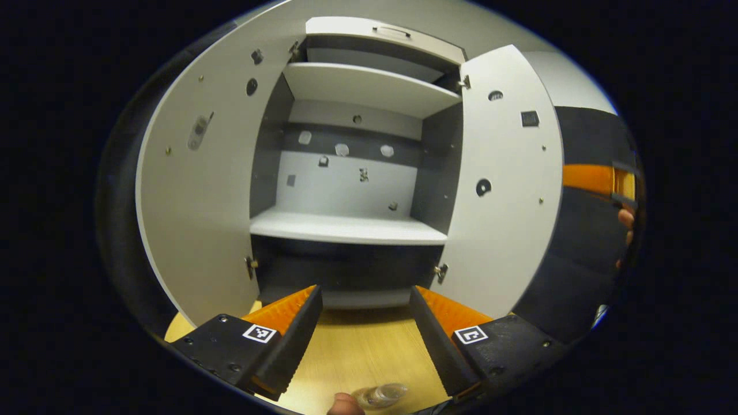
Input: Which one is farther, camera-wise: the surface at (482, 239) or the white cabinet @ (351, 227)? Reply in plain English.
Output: The white cabinet @ (351, 227) is the more distant one.
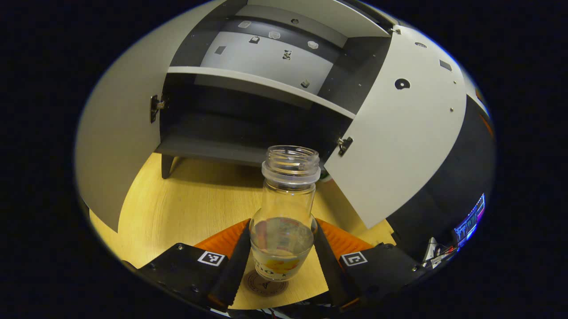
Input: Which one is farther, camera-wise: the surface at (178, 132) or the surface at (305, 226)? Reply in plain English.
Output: The surface at (178, 132) is the more distant one.
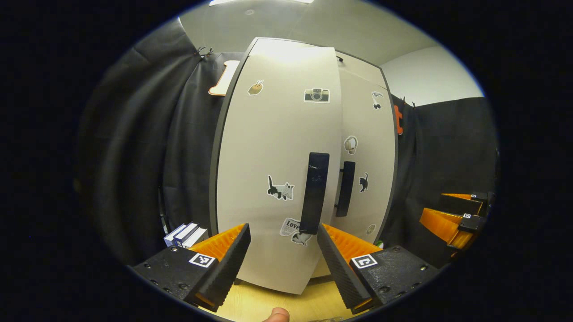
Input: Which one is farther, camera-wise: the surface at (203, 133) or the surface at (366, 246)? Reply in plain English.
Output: The surface at (203, 133) is the more distant one.
